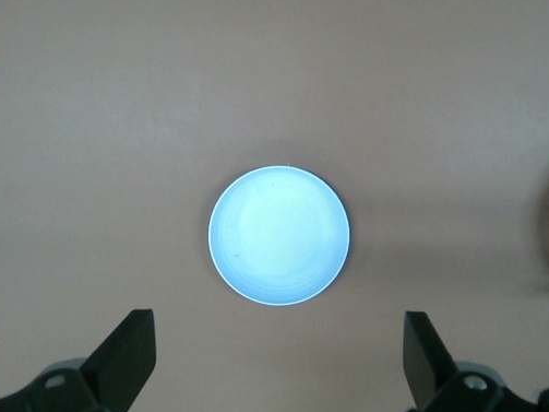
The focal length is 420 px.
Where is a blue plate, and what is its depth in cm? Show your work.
Location: (279, 236)
Endpoints: (209, 236), (350, 236)
Apparent size = 350 - 209 = 141 px
Real size ≈ 20.1 cm
Distance from the camera = focal length × real size / apparent size = 420 × 20.1 / 141 = 59.9 cm
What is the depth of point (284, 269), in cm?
61.1
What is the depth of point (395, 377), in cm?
63.1
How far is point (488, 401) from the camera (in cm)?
9.7
